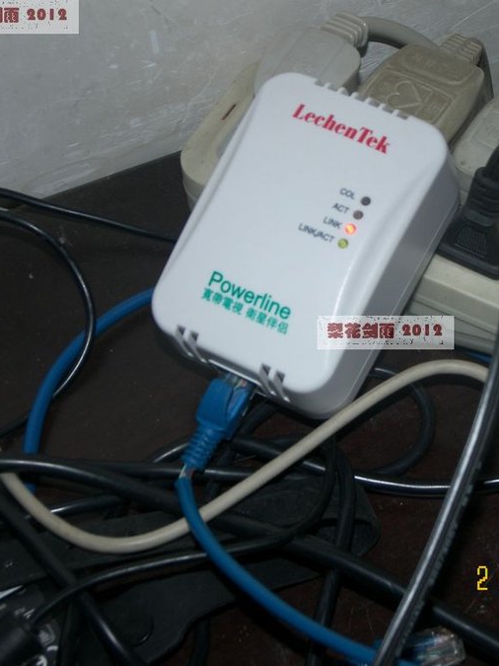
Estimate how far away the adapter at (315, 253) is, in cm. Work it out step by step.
Opposite edges: (378, 104), (239, 377)
Physical size ≈ 10.1 cm
Size in pixels = sqrt((378 - 239)^2 + (377 - 104)^2) = 306 px
Focal length ≈ 1540 px
Distance from the camera = focal length * physical size / size in pixels = 1540 * 10.1 / 306 = 50.8 cm
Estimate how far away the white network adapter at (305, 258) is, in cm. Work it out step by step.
Opposite edges: (383, 104), (240, 378)
Physical size ≈ 10.1 cm
Size in pixels = sqrt((383 - 240)^2 + (378 - 104)^2) = 309 px
Distance from the camera = focal length * physical size / size in pixels = 1540 * 10.1 / 309 = 50.3 cm
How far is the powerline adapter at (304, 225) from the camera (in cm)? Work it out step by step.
Opposite edges: (378, 104), (239, 377)
Physical size ≈ 10.1 cm
Size in pixels = sqrt((378 - 239)^2 + (377 - 104)^2) = 306 px
Distance from the camera = focal length * physical size / size in pixels = 1540 * 10.1 / 306 = 50.8 cm
